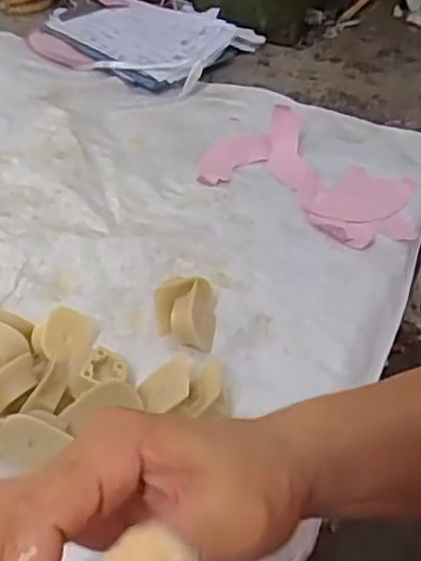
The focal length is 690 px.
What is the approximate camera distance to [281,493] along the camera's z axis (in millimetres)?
228

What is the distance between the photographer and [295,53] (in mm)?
908

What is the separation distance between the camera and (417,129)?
2.592 ft

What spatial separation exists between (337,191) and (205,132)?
16.2 cm

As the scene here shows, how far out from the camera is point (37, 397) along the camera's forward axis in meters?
0.442

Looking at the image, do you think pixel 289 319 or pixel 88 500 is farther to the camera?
pixel 289 319

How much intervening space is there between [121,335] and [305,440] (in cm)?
29.1

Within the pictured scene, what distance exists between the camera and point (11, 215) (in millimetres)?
617

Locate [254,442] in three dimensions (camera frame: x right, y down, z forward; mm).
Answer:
(15, 56, 244)

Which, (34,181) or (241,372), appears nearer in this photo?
(241,372)

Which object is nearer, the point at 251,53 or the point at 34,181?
the point at 34,181

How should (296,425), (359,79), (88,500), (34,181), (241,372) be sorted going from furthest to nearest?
(359,79)
(34,181)
(241,372)
(296,425)
(88,500)

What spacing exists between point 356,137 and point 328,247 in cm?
20.1

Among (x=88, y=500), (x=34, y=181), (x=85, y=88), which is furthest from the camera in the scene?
(x=85, y=88)

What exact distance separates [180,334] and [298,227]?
0.589 ft

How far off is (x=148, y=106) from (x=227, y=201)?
0.635 ft

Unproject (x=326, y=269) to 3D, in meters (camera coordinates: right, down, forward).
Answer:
(0.099, -0.010, 0.608)

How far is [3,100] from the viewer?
73.0 cm

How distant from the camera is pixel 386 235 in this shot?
0.637 metres

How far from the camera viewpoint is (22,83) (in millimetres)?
748

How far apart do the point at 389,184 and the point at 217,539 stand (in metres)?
0.546

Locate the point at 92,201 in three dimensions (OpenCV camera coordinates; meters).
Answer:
(-0.111, -0.074, 0.644)

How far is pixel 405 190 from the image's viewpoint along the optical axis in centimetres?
68.7
